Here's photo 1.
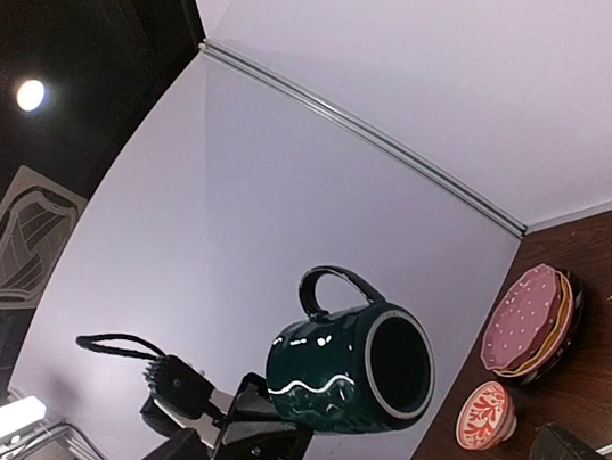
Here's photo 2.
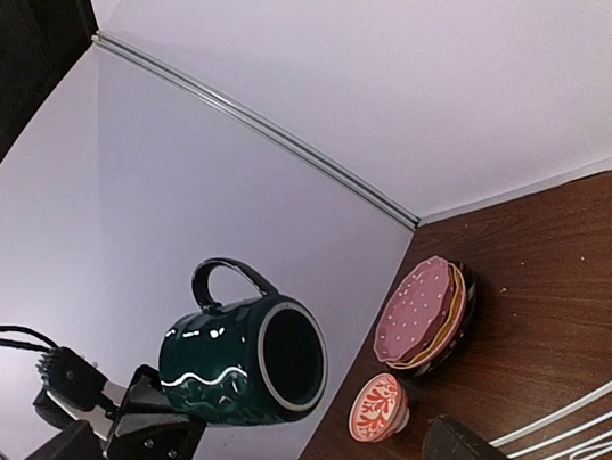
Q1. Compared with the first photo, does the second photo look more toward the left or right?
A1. right

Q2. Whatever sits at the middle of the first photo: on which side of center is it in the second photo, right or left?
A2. left

